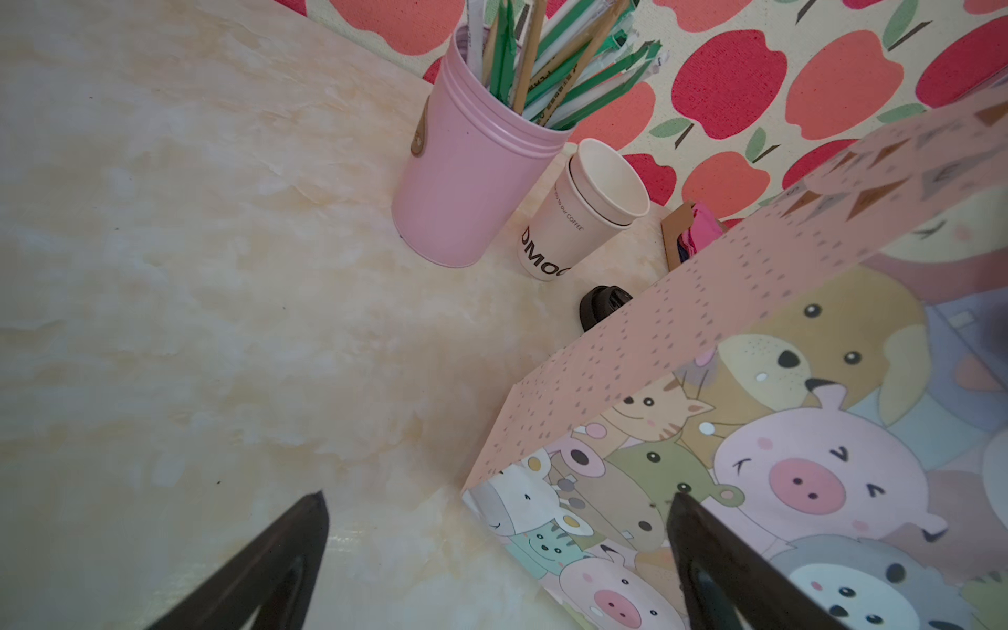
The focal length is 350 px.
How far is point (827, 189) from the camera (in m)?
0.14
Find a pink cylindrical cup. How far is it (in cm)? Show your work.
Pixel: (478, 167)
Edge pixels: (420, 124), (521, 200)
Apparent size = √((521 − 420)² + (200 − 124)²) = 126 px
Actual size ≈ 9.5 cm
Distance = focal length × actual size / apparent size = 350 × 9.5 / 126 = 26.4 cm
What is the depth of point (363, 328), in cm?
27.7
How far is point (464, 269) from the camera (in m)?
0.36
